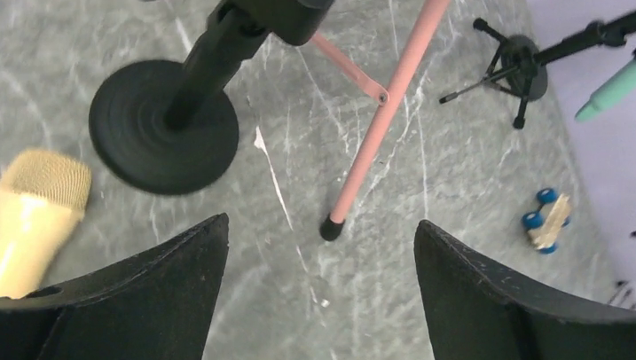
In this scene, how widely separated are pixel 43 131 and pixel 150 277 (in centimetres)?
24.0

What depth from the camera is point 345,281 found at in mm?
375

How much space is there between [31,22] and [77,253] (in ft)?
0.544

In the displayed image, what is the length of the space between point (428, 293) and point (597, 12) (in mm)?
751

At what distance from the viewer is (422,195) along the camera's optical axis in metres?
0.451

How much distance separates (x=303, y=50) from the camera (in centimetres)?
39.8

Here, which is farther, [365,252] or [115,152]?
[365,252]

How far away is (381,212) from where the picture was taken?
1.359ft

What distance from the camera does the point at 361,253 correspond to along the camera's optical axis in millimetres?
391

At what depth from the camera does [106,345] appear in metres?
0.074

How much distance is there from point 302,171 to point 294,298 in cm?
11.8

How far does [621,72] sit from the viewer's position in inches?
19.90

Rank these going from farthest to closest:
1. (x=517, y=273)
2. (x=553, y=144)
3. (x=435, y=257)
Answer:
(x=553, y=144) > (x=435, y=257) > (x=517, y=273)

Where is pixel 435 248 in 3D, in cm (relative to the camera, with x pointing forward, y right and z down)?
(11.8, 3.7, 2.2)

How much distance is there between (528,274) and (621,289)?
0.317m

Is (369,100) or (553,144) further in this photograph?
(553,144)

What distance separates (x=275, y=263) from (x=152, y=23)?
227mm

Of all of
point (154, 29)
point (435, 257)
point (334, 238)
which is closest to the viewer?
point (435, 257)

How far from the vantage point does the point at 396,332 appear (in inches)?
15.60

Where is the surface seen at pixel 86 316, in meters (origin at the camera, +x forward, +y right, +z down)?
(0.068, -0.040, 0.024)

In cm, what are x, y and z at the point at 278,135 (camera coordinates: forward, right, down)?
(36.6, -3.6, -4.2)

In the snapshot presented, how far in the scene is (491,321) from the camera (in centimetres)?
7.5

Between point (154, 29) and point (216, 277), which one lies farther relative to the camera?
point (154, 29)
